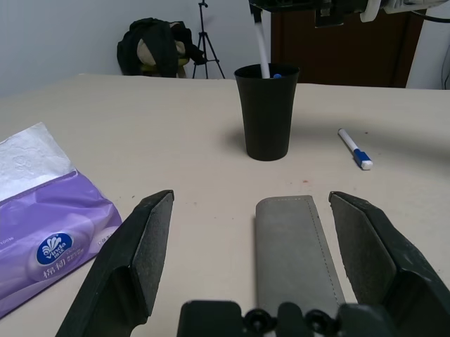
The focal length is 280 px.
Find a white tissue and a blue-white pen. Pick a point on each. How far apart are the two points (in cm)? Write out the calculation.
White tissue: pixel (33, 161), depth ≈ 24.3 cm
Blue-white pen: pixel (361, 158), depth ≈ 34.9 cm
Offset across the image ≈ 34.5 cm
Depth offset = 34.9 − 24.3 = 10.6 cm
Total distance = √(offset across the image² + depth offset²) = √(34.5² + 10.6²) = 36.1 cm
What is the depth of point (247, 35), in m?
2.061
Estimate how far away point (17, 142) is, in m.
0.236
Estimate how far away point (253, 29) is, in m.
2.022
